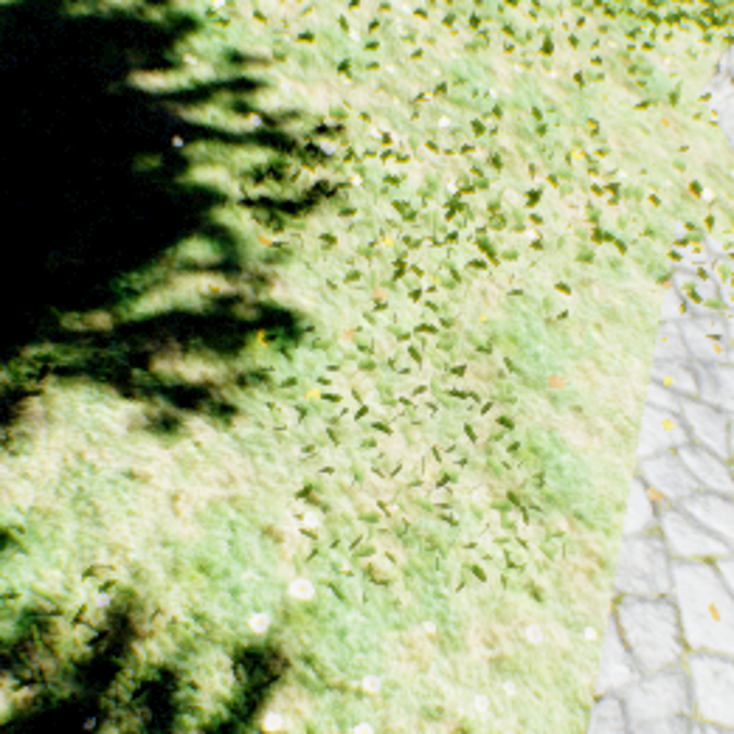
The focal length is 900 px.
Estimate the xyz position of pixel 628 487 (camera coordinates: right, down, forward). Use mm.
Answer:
(1384, 644, 4572)

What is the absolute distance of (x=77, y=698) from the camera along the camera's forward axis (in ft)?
10.6

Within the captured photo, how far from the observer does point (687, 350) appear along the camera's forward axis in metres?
5.35

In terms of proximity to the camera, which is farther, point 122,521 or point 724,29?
point 724,29

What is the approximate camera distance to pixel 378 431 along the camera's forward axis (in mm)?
4310

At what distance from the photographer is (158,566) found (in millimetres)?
3605

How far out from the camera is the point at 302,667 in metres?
3.52

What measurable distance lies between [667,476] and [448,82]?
3076 millimetres

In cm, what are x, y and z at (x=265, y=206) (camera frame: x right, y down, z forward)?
(-51, -84, 496)

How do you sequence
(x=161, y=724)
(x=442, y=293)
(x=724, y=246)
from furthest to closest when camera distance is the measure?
1. (x=724, y=246)
2. (x=442, y=293)
3. (x=161, y=724)

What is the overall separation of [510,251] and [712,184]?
2.20 m

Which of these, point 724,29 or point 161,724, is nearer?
point 161,724

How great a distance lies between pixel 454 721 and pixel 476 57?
15.2 ft

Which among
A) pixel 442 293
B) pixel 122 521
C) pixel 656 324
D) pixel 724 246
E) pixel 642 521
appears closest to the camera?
pixel 122 521

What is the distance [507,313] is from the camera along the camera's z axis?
199 inches

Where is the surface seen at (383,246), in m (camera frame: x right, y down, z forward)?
(0.12, -0.65, 5.07)

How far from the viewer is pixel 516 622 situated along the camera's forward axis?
3.91m

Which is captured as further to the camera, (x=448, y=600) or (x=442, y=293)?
(x=442, y=293)

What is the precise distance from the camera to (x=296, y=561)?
3.76m

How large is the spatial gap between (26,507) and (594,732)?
2.52m

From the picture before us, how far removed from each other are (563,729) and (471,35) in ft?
16.0

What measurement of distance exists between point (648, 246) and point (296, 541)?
3.31 m

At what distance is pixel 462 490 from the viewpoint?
4250 mm
